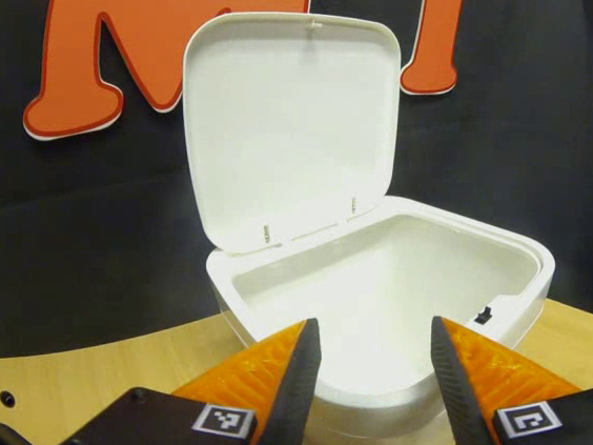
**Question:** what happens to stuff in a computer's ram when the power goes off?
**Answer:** it's normally lost, since ram only keeps data while it has power.

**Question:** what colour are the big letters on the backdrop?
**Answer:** they're orange-red with a darker red edge.

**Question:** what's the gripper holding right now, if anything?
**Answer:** it isn't holding anything.

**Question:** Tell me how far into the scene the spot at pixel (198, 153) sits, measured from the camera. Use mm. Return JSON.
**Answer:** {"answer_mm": 234}

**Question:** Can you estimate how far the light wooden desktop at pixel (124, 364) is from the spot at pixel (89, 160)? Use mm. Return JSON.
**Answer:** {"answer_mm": 346}

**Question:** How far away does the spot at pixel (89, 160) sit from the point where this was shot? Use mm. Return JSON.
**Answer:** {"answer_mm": 319}

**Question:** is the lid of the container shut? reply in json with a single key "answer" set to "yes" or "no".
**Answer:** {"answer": "no"}

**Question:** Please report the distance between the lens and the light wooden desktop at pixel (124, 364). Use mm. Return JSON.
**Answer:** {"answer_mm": 438}

